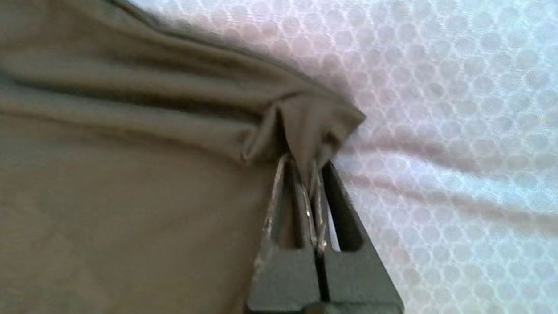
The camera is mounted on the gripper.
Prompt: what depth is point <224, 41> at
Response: 114 millimetres

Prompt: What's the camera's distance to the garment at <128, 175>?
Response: 135 millimetres

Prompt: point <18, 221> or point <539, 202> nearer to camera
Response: point <539, 202>

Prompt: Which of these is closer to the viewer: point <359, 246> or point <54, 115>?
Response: point <359, 246>

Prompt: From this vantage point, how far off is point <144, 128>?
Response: 125 millimetres

